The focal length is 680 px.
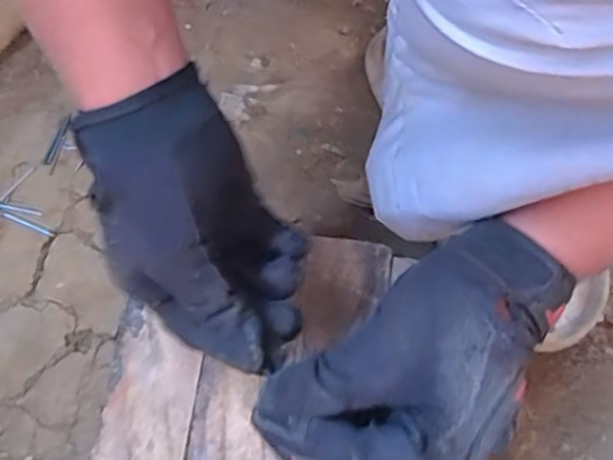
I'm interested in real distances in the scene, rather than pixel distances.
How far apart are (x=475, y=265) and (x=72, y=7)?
0.223 meters

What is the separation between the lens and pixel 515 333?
31.6cm

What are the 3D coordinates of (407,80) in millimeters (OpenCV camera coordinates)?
(65, -97, 435)

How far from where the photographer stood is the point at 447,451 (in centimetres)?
31.4

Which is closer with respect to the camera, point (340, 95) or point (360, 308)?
point (360, 308)

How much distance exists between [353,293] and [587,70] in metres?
0.315

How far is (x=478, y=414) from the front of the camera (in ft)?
1.027

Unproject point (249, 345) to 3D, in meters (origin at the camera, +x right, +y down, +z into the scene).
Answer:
(-0.029, 0.057, 0.346)

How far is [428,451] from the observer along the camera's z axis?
317mm

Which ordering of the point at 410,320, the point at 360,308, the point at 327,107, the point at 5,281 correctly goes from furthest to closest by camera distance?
the point at 327,107, the point at 5,281, the point at 360,308, the point at 410,320

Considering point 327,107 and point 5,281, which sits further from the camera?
point 327,107

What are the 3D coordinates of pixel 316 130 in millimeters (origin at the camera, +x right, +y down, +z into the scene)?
(8, -88, 590)

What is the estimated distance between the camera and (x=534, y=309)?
1.068ft

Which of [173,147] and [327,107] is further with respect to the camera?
[327,107]

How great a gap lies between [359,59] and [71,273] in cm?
31.4

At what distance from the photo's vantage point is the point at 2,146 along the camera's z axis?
22.35 inches

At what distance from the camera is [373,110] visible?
0.604m

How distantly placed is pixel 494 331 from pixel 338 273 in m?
0.187

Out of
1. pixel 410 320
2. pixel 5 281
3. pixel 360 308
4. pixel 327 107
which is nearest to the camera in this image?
pixel 410 320

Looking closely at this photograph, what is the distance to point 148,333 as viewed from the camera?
1.529ft

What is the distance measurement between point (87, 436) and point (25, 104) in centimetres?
28.9

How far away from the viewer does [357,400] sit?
32.5 cm

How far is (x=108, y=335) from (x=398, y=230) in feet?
0.791
